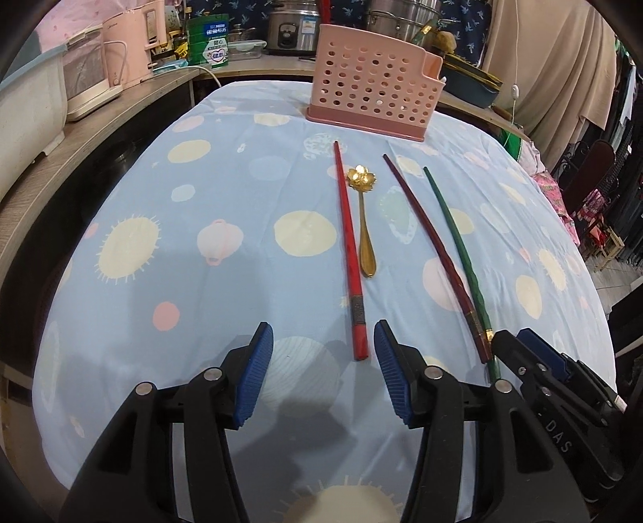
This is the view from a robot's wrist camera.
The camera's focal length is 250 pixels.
[request] The gold flower-bowl spoon at [363, 217] — depth?
[reply] 203 millimeters.
[request] The maroon chopstick at [448, 264] — depth?
[reply] 181 millimeters.
[request] The pink perforated utensil holder at [373, 84] — depth?
[reply] 261 millimeters.
[request] The red chopstick at [348, 245] — depth?
[reply] 179 millimeters.
[request] The green chopstick at [462, 251] — depth?
[reply] 194 millimeters.
[request] The spot at [502, 93] — depth?
[reply] 752 millimeters.
[request] Next: the spot at [240, 339] or the spot at [282, 74], which is closer to the camera?
[reply] The spot at [240, 339].
[request] which one is more distant the spot at [440, 141] or the spot at [147, 240]
[reply] The spot at [440, 141].
